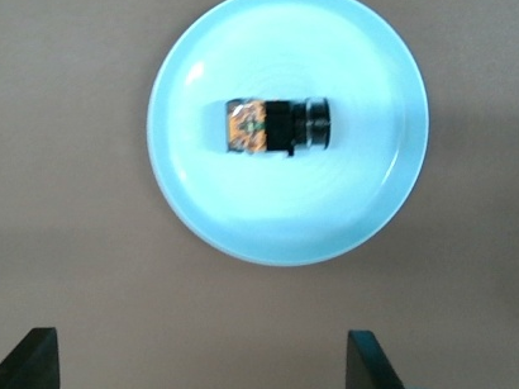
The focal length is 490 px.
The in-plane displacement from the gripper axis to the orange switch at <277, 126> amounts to 3.8 cm right and 7.8 cm up.
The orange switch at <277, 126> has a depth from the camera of 31.2 cm.
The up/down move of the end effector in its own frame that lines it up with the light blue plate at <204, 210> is 1.9 cm up.
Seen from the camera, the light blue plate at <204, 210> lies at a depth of 34.4 cm.
